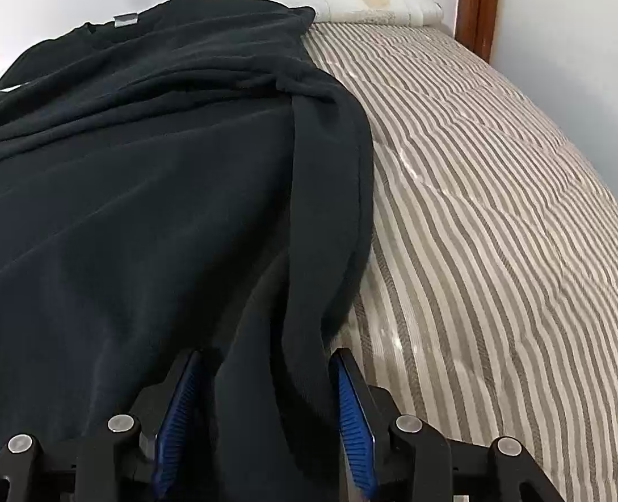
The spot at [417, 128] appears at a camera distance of 0.234 meters.
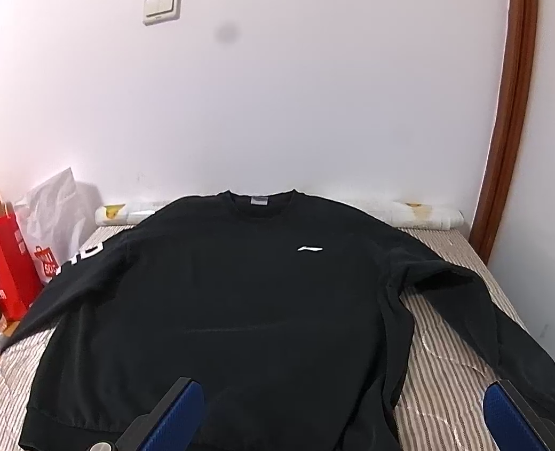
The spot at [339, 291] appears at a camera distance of 0.494 meters.
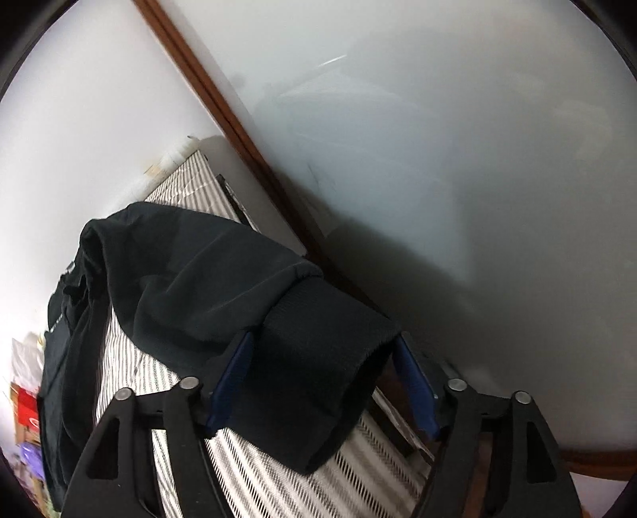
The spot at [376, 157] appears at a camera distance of 0.203 meters.
